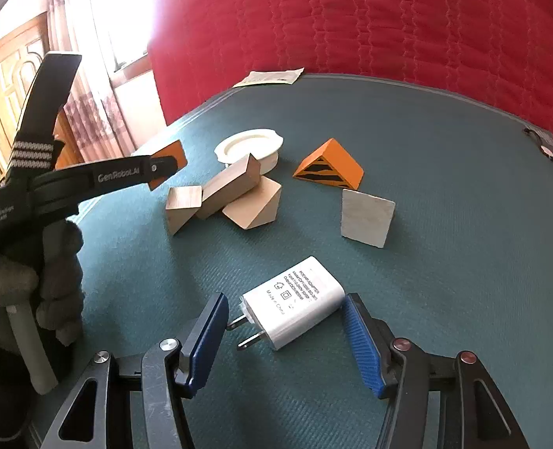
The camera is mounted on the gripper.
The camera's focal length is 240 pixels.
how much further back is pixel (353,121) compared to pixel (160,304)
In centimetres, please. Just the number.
13.5
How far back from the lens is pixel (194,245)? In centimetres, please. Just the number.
17.4
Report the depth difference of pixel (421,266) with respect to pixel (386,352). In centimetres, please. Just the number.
6.0
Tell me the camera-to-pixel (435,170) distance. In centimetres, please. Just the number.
19.1
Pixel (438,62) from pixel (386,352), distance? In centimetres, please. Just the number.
55.6
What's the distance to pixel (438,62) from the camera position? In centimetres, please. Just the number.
33.4
